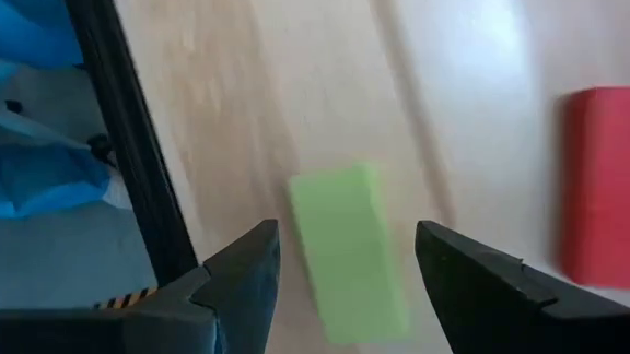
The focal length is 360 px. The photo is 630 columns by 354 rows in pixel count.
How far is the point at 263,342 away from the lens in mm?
87

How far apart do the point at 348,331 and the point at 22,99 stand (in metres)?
1.413

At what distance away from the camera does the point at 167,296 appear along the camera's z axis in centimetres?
6.2

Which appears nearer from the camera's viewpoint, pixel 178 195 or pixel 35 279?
pixel 178 195

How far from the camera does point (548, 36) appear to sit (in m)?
0.111

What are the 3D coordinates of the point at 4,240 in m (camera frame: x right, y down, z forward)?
(-1.149, 0.237, 1.317)

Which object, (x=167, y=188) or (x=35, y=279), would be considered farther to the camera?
(x=35, y=279)

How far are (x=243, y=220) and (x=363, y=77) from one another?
74mm

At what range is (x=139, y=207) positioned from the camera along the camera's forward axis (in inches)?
6.12

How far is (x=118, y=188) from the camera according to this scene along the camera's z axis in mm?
1078

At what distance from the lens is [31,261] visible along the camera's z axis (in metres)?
1.308

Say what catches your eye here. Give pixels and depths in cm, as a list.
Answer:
- red block [613,186]: 10.8 cm
- green bar block [348,252]: 12.5 cm

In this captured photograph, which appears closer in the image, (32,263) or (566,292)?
(566,292)

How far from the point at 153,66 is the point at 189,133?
3.2cm

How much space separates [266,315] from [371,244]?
4.7cm

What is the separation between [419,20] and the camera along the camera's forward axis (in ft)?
0.393

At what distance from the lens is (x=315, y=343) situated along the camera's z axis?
0.471ft

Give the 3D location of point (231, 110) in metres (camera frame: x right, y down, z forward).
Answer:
(-0.033, -0.026, 0.140)
